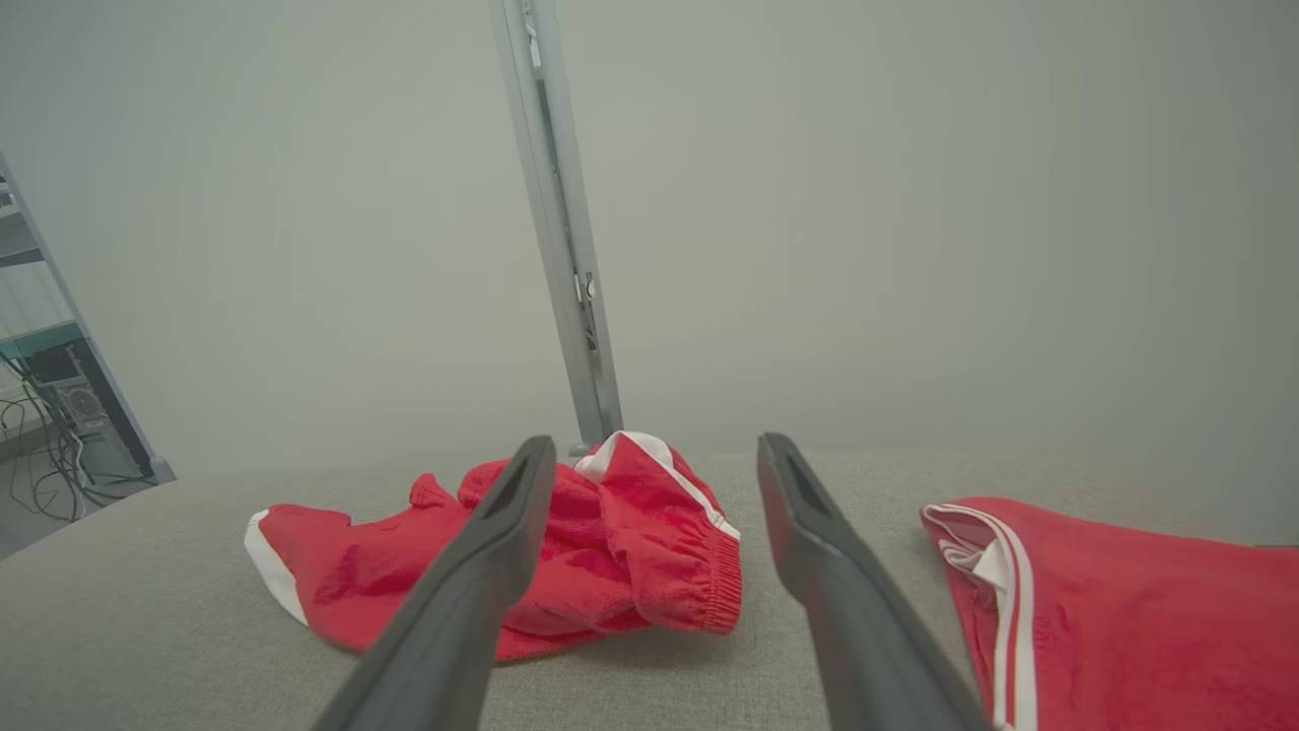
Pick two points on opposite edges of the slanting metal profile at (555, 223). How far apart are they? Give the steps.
Physical span ≈ 7.3 cm
Edge pixels: (536, 227), (588, 217)
Span in pixels = sqrt((588 - 536)^2 + (227 - 217)^2) = 53 px
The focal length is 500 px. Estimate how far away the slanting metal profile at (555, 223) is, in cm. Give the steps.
Distance = focal length * physical span / span in pixels = 500 * 7.3 / 53 = 68.9 cm
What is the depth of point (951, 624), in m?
0.239
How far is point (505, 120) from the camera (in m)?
0.644
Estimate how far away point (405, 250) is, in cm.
72.8
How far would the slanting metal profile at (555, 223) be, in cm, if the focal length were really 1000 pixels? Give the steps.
Distance = focal length * physical span / span in pixels = 1000 * 7.3 / 53 = 137.7 cm
